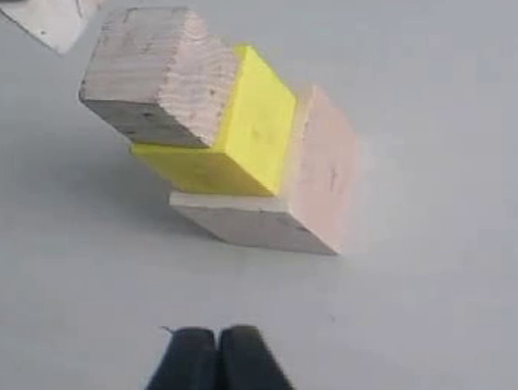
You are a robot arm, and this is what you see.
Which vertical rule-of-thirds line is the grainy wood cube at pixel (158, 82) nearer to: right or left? Left.
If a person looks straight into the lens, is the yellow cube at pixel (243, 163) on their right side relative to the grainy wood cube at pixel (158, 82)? No.
